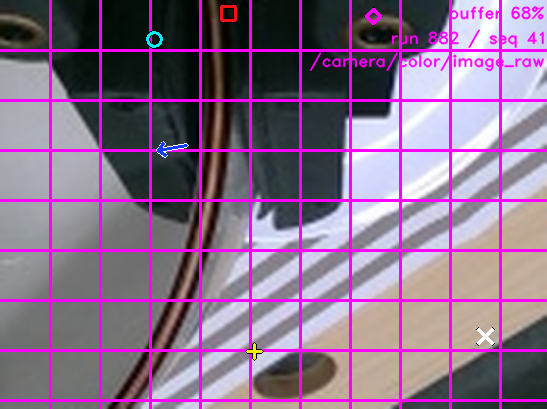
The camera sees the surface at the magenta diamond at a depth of 67 mm.
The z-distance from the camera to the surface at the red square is 79 mm.
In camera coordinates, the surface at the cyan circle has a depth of 75 mm.
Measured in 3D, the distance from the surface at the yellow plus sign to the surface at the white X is 144 mm.
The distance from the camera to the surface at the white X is 486 mm.
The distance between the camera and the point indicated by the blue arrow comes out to 85 mm.
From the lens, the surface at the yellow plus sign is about 449 mm away.
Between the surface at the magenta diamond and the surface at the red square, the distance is 18 mm.
